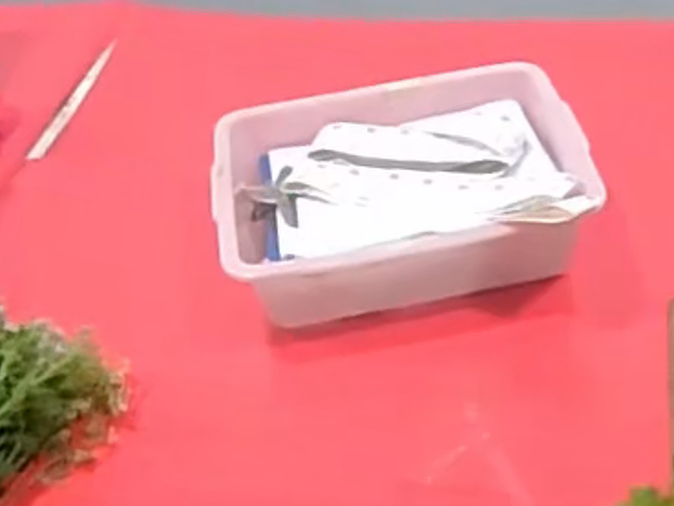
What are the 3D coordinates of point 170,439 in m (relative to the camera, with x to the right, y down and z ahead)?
(-0.160, 0.180, 1.040)

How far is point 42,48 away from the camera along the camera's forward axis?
1738 mm

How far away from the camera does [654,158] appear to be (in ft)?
4.16

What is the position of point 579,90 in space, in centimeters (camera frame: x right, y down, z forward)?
(33.2, -22.2, 140.4)

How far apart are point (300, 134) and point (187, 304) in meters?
0.24

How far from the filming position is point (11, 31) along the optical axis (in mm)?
1705

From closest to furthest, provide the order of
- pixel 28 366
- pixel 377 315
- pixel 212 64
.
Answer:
pixel 28 366 → pixel 377 315 → pixel 212 64

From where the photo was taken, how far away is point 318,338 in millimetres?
1132

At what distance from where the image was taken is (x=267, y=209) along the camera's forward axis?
1164mm

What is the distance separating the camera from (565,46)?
1.63m

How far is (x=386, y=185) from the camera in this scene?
1165mm

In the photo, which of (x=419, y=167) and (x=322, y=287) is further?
(x=419, y=167)

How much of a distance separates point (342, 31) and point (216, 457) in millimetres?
916

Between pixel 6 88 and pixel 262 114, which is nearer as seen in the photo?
pixel 262 114

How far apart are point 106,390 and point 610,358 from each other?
1.669 feet

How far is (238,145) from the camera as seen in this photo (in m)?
1.23

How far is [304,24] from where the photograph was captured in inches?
68.61

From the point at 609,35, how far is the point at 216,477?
1.05m

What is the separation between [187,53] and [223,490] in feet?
2.77

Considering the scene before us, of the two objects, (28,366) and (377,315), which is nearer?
(28,366)

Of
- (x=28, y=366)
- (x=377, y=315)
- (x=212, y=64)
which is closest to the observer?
(x=28, y=366)

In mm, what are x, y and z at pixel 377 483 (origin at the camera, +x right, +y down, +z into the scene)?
(38, 213, 983)

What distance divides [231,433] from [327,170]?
324mm
